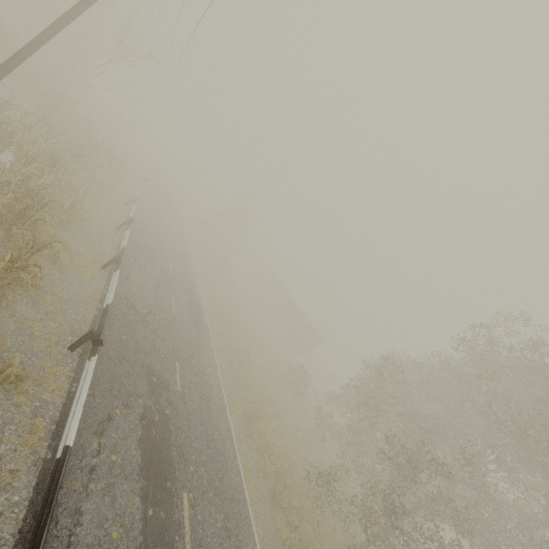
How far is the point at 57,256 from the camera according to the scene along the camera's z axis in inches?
392

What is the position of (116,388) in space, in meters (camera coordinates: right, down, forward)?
(-4.67, 3.35, 8.09)

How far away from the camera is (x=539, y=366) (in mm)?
12562

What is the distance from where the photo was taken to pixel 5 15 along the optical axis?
25.3m

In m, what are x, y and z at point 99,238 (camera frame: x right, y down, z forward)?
(-8.60, -1.75, 13.52)

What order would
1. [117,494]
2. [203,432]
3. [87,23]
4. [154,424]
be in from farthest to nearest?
[87,23], [203,432], [154,424], [117,494]

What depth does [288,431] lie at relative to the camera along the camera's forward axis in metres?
18.4

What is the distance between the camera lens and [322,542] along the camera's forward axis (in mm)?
12875

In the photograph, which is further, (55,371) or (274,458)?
(274,458)

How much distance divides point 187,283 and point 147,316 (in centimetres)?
809

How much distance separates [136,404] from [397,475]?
37.2ft

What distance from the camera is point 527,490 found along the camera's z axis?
43.6 feet

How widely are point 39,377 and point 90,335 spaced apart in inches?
59.2

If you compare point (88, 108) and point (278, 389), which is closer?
point (278, 389)

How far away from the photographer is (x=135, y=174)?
29.7m

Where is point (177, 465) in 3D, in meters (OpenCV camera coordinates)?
(-2.88, 5.64, 8.11)

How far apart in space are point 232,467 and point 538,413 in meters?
12.1

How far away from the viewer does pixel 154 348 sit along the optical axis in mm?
11055

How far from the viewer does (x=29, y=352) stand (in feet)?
22.1

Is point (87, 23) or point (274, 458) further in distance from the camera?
point (87, 23)

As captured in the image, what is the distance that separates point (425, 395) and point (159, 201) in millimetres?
30221

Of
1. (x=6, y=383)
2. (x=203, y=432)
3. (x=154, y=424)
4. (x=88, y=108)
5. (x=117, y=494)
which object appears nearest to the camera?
(x=6, y=383)
